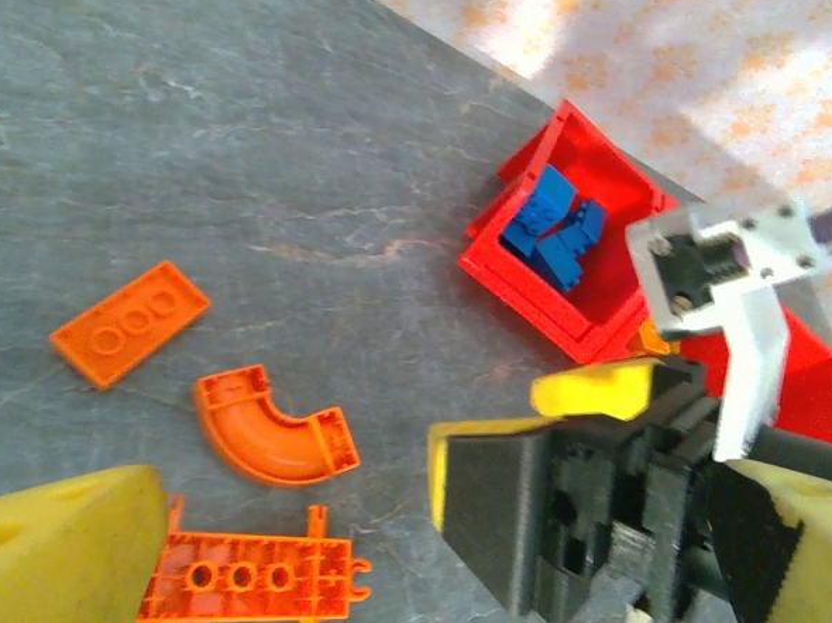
lateral gap from the fingertips to the long orange lego at x=212, y=577 (mm): 88 left
approach-axis distance from fingertips to the long orange lego at x=212, y=577 (mm): 76
gripper line to the long orange lego at x=212, y=577, vertical (wrist cam) (mm): 128 down
